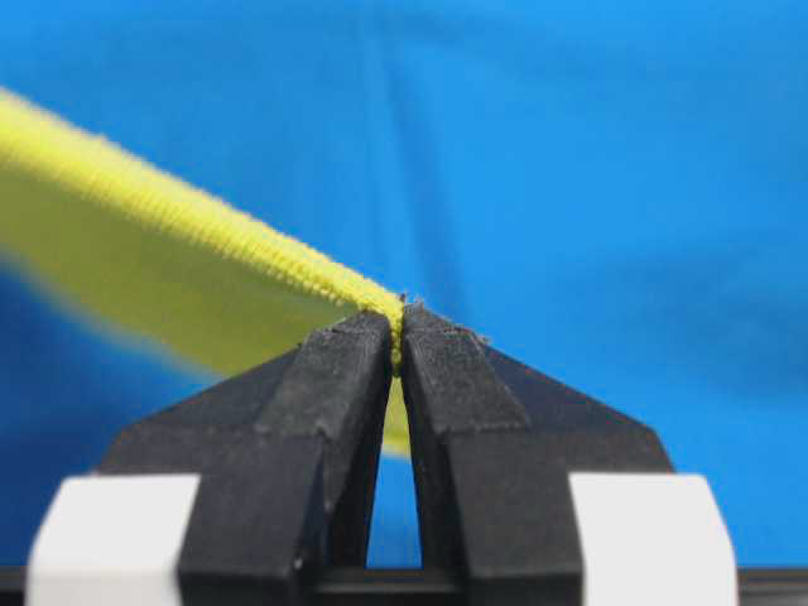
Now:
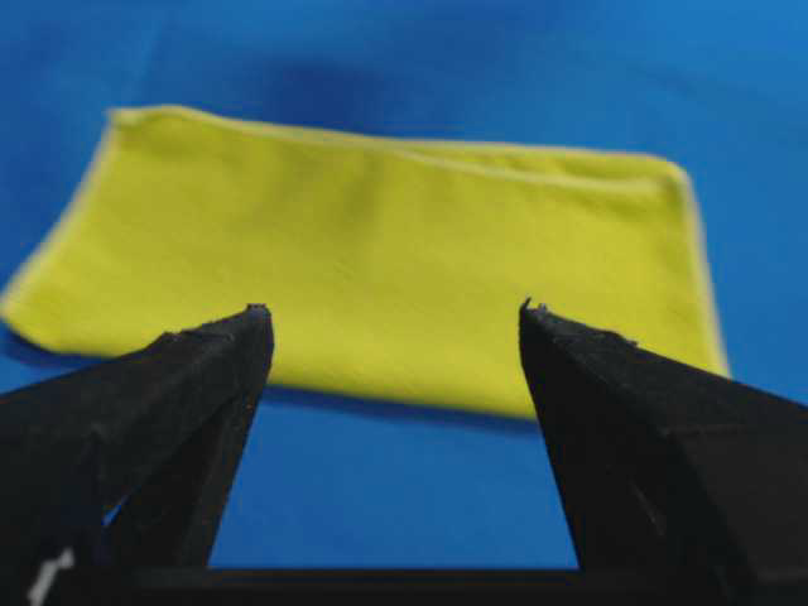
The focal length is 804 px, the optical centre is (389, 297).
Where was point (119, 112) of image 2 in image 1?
out of view
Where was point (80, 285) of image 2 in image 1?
out of view
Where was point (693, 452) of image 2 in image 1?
on the gripper
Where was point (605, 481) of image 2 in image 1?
on the gripper
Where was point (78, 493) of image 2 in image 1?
on the gripper
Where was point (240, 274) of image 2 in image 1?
out of view
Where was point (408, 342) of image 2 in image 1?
hidden
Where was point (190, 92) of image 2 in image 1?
out of view
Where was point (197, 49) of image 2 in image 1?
out of view
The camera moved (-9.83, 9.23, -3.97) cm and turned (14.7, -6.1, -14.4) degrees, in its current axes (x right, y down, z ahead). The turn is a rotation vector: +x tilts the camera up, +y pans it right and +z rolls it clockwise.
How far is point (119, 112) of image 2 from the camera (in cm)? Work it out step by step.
In image 1: out of view, so can't triangulate
Depth ≈ 40.2 cm
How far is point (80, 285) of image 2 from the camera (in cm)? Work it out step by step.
In image 1: out of view, so can't triangulate
Depth ≈ 34.4 cm
